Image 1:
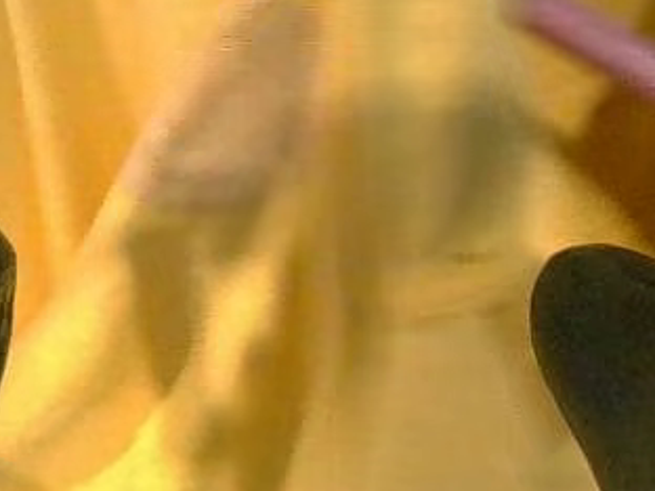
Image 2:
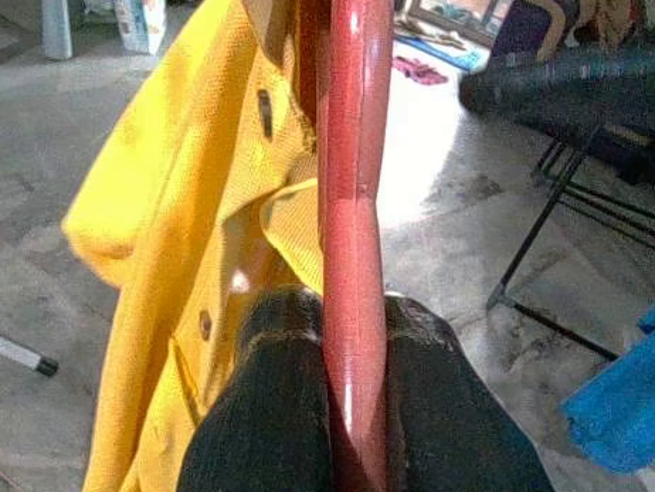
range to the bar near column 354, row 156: 0.076 meters
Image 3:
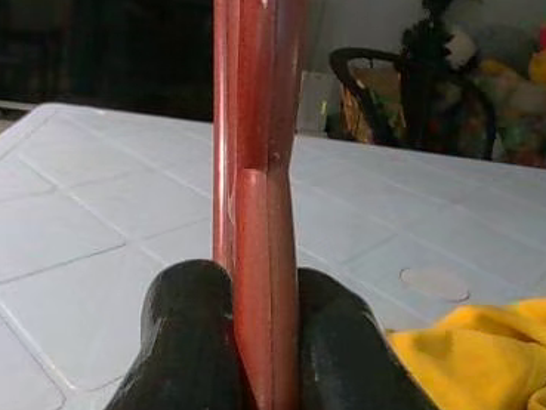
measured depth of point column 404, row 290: 0.409 meters
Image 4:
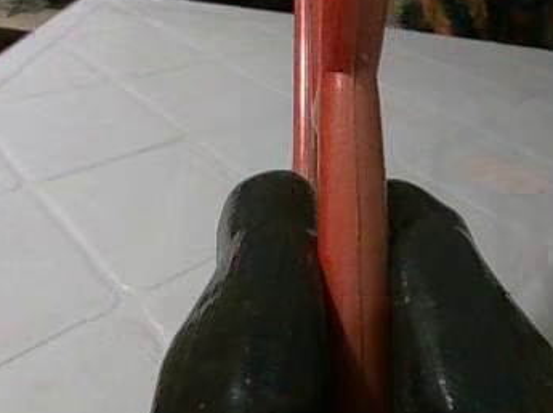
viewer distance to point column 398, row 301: 0.067 meters
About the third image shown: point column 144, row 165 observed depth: 0.565 meters
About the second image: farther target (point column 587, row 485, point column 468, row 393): point column 587, row 485
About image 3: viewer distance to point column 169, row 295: 0.080 meters
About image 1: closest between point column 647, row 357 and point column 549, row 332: point column 647, row 357
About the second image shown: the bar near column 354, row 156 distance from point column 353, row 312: 0.020 meters
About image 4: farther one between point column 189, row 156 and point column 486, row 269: point column 189, row 156
